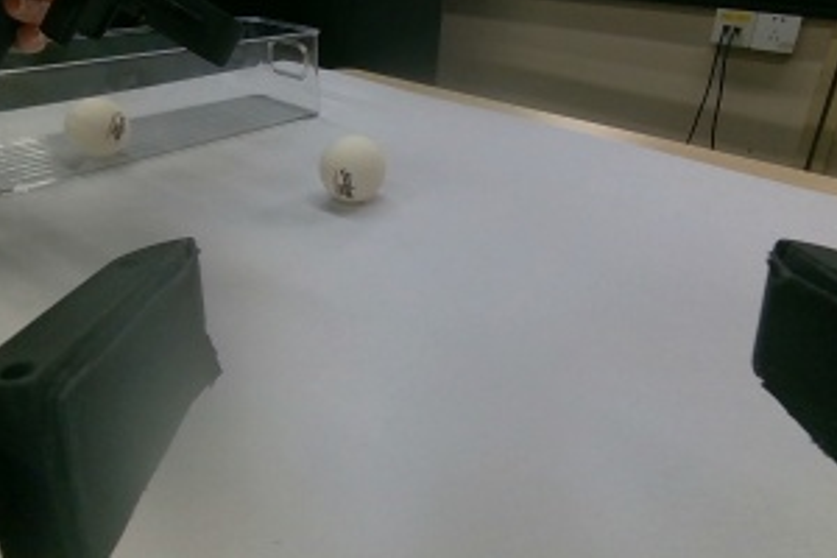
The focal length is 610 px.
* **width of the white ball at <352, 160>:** 35mm
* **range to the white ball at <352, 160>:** 347mm
